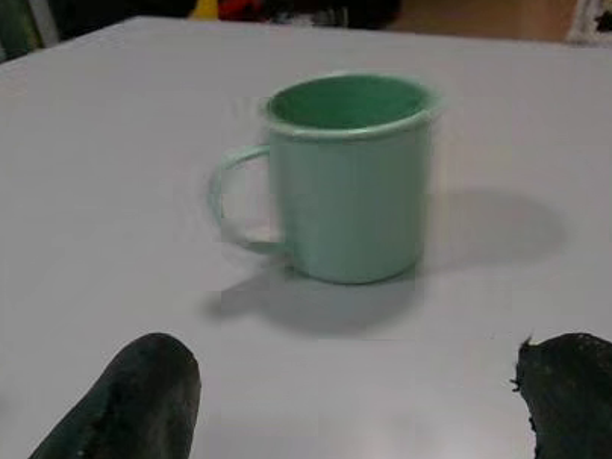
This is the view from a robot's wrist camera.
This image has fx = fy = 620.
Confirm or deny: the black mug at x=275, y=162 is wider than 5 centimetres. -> no black mug in this image
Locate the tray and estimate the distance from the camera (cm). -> not in the image
